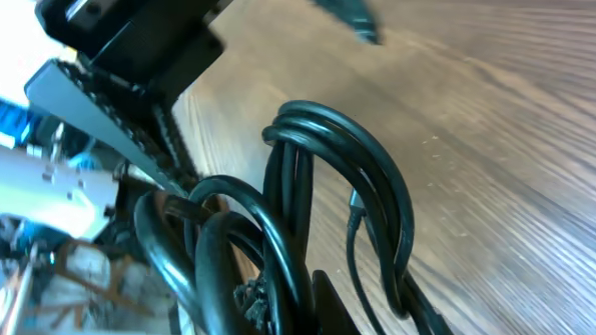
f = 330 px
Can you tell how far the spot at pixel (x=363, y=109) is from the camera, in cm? about 39.2 centimeters
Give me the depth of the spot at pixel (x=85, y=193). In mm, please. about 336 millimeters
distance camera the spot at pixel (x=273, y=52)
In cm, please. about 60.9 centimeters
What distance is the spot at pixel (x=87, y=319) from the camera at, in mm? about 2374 millimeters
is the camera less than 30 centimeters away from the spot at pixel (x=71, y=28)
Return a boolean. true
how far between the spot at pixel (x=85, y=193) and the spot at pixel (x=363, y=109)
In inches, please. about 12.5 inches
